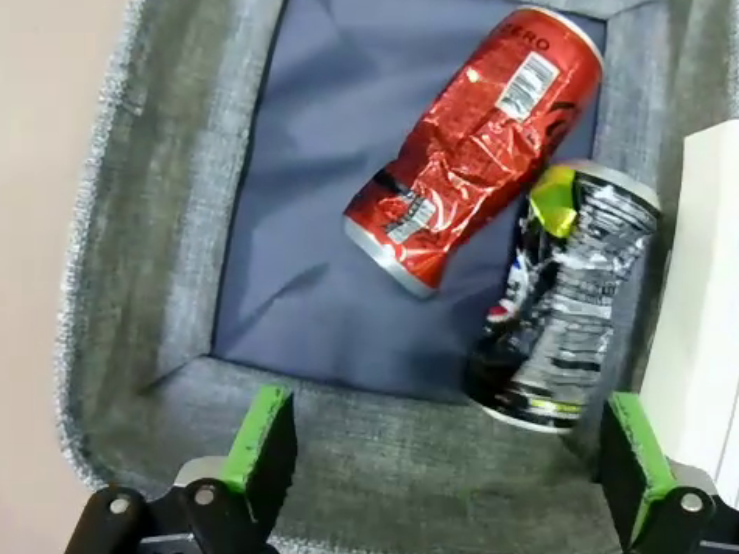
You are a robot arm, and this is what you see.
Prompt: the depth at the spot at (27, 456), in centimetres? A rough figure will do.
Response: 28 centimetres, roughly.

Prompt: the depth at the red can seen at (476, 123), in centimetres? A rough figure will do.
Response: 21 centimetres, roughly.

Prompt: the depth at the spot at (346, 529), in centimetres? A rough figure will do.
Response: 19 centimetres, roughly.

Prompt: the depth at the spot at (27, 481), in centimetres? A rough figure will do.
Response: 28 centimetres, roughly.

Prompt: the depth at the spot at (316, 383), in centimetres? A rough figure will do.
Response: 26 centimetres, roughly.

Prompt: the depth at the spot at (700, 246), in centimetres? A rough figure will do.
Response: 18 centimetres, roughly.

